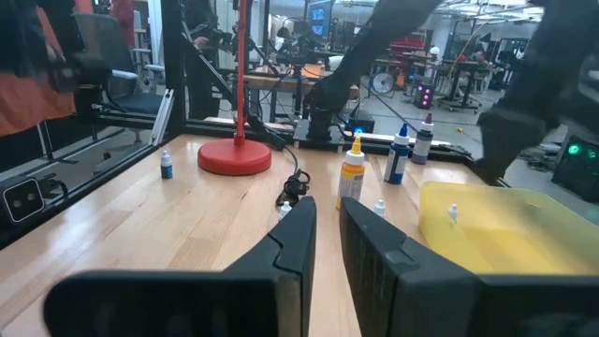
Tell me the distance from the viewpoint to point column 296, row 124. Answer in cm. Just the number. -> 84.3
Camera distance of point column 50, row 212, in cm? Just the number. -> 40.7
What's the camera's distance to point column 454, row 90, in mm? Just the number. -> 3736
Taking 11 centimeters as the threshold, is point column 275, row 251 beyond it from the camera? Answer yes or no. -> no
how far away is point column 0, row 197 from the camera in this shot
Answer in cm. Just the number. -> 35.0
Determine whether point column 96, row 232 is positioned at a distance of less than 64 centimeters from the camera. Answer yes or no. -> yes
